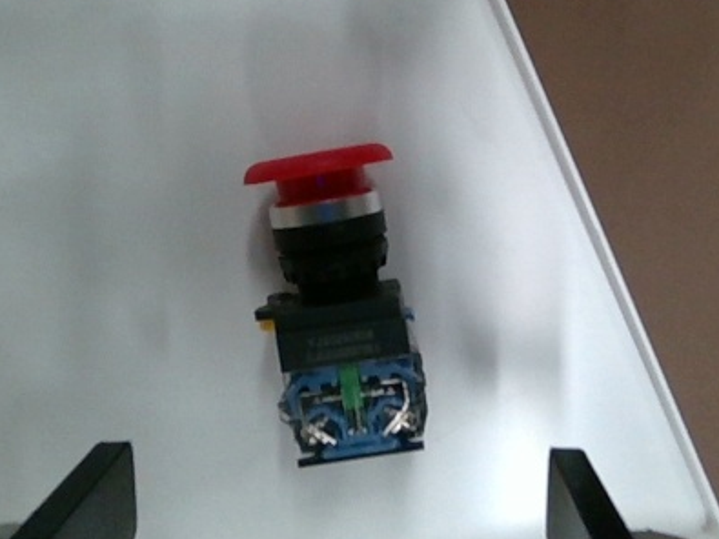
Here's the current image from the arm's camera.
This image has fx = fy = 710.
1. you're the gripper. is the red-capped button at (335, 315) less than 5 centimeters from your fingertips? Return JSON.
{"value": true}
